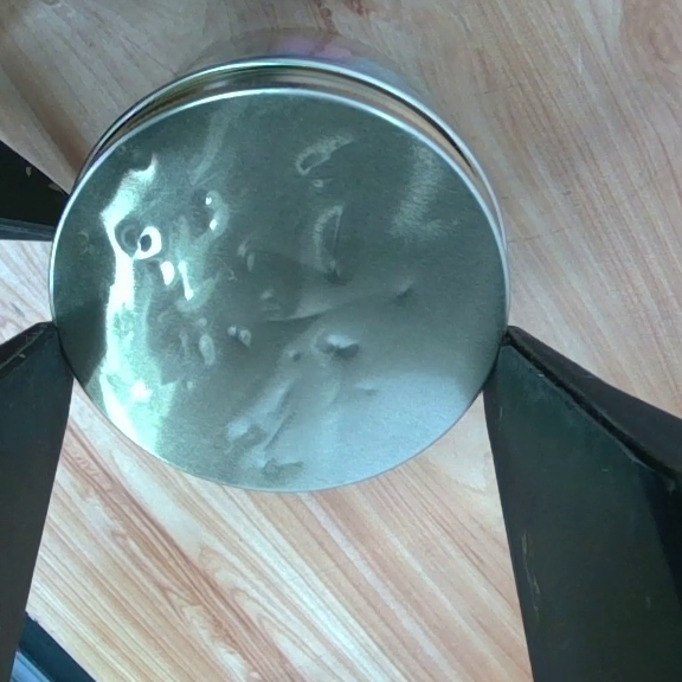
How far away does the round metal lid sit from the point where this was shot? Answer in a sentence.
I'd say 12.7 cm.
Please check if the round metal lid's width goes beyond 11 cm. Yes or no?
no
